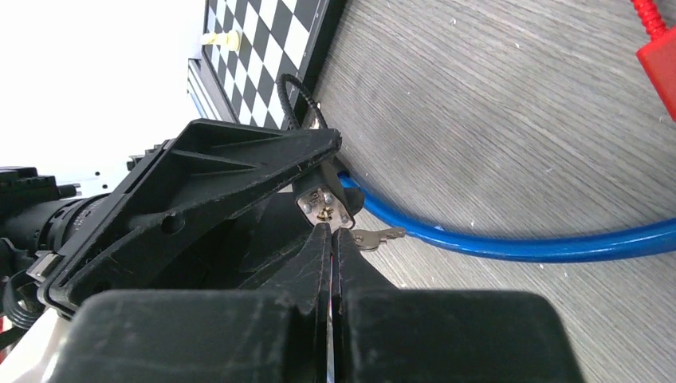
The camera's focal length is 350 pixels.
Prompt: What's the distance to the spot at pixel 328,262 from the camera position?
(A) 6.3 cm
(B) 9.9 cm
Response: B

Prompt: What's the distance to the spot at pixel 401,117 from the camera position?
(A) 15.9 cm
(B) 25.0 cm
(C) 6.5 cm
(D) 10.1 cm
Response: B

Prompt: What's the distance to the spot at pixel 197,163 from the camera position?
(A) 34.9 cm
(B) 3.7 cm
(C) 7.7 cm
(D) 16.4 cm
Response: D

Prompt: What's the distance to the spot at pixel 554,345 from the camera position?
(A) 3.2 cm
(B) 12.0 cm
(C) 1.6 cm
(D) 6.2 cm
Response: A

